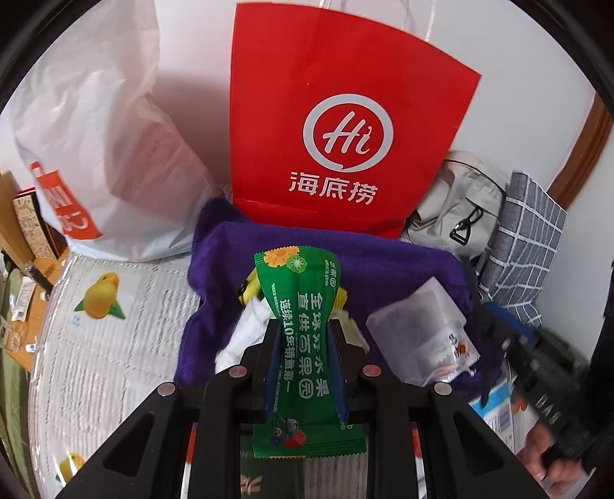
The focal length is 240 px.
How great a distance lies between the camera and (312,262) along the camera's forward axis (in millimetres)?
137

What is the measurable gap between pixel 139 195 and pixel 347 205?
21.8 cm

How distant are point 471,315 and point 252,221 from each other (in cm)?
31.8

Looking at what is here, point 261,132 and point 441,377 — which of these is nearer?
point 261,132

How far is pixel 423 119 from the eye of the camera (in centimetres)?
17.0

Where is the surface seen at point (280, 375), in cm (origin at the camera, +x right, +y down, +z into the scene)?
(-1.1, 5.3, 10.6)

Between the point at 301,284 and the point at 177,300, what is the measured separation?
177mm

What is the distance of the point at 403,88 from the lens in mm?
148

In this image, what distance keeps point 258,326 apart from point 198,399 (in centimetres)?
11.5

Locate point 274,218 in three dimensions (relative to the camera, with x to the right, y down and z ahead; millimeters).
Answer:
(-36, -60, 286)

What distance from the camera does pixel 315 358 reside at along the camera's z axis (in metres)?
0.113

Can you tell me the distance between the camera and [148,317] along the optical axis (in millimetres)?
216

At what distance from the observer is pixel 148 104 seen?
136 millimetres

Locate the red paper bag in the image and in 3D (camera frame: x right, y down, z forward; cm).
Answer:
(338, 127), at (3.2, -12.7, 18.6)

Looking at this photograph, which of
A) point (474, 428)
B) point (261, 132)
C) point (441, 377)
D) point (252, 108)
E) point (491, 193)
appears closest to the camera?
point (474, 428)

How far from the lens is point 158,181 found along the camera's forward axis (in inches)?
6.90

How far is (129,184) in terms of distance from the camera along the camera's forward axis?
145 mm

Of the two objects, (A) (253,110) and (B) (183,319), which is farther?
(B) (183,319)

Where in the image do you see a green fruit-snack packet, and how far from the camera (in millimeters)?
[303,338], 116 millimeters

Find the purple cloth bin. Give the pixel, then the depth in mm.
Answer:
[403, 265], 307 mm
